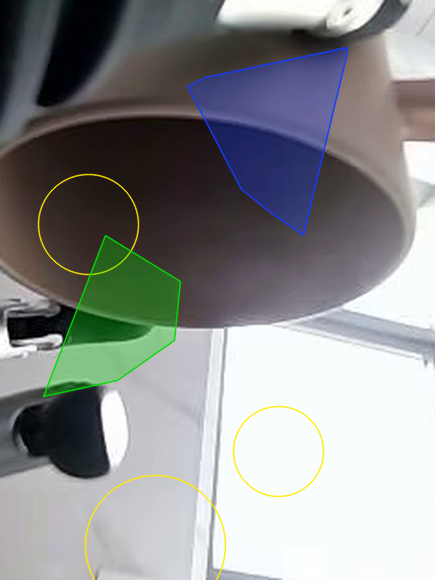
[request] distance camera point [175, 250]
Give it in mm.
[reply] ~147 millimetres
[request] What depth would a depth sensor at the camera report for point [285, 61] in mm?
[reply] ~89 millimetres
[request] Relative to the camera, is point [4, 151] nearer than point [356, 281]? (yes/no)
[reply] yes
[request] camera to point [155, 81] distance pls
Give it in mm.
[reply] ~80 millimetres
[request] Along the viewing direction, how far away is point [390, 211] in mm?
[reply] ~109 millimetres
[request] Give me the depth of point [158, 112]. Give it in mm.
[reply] ~81 millimetres
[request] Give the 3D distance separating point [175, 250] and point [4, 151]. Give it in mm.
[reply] ~62 millimetres
